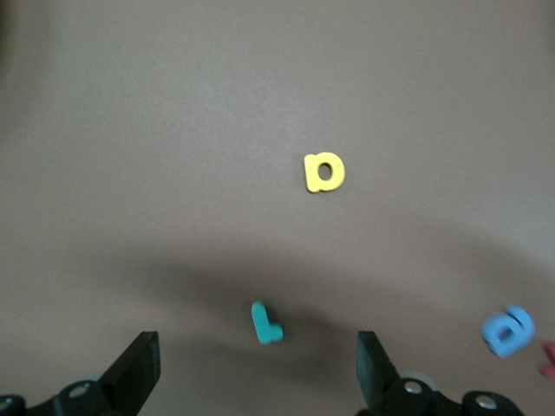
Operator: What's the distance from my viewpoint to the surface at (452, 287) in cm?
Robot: Approximately 23.4 cm.
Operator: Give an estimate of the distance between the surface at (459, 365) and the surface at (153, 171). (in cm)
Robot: The distance is about 25.0 cm.
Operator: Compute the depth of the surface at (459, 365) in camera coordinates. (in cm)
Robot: Somewhere near 23.7 cm.
